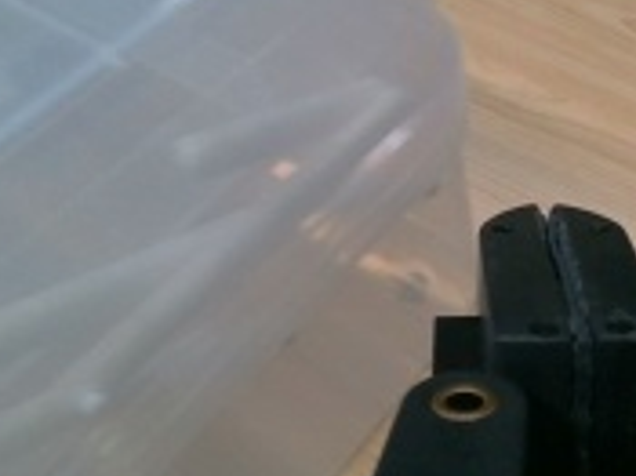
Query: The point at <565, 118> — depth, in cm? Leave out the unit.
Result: 33.9
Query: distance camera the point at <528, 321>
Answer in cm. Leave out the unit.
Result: 8.0
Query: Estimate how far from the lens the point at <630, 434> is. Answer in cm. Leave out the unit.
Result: 7.6
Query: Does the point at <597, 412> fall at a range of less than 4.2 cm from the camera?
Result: no
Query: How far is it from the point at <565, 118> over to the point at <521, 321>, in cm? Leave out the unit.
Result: 28.1
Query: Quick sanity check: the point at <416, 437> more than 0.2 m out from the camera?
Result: no
